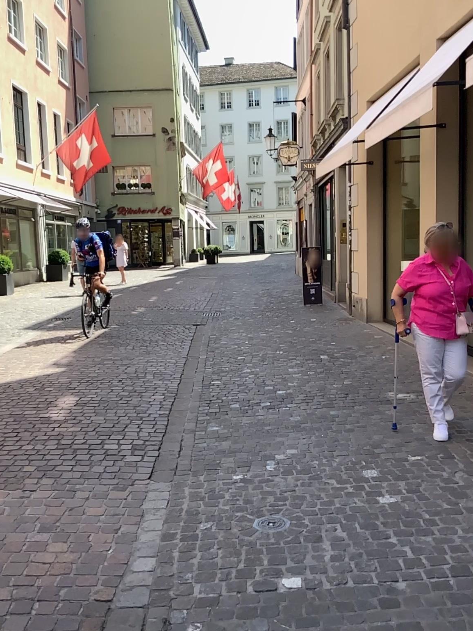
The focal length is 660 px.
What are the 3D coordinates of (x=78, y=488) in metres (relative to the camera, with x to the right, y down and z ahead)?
(-0.95, 1.04, 3.95)

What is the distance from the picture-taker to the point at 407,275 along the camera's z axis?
467 centimetres

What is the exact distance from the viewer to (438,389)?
4655mm

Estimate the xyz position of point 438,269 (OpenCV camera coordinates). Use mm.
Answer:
(1416, -321, 4598)

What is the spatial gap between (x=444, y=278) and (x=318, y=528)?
2109 mm

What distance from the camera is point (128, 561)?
10.2ft

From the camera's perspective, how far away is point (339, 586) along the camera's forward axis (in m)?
2.80

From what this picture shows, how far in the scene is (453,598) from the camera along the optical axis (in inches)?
104

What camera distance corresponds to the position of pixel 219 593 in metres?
2.81

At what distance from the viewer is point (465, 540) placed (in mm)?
3111

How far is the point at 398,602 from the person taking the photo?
2658mm

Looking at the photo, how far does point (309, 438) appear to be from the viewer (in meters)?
4.74

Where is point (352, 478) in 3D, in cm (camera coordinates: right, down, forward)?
(70, 99, 396)

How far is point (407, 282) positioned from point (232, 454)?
1727 mm
